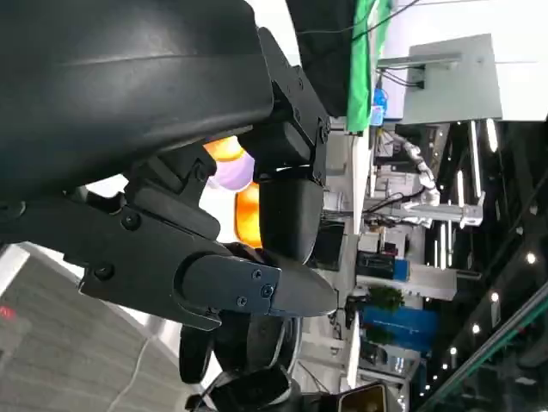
How far does the camera sit from the surface at <370, 23>? Measure in feet.
around 3.0 ft
How far apart are the surface at <488, 76> and the surface at <341, 34> in real space, point to point? Measure in feet.
around 2.8 ft
how far between the surface at <370, 23> and the surface at <517, 315>
Measure in feet.
around 11.7 ft
Which of the surface at <341, 34> or the surface at <488, 76> is the shorter distance from the camera?
the surface at <341, 34>
Which is closer: the surface at <451, 322>, the surface at <517, 315>?
the surface at <517, 315>
Is it the surface at <371, 138> or the surface at <370, 50> that's farther from the camera?
the surface at <371, 138>
How much distance lies between the surface at <370, 50> and the surface at <371, 138>, point to point? Measure in feet.
around 2.5 ft
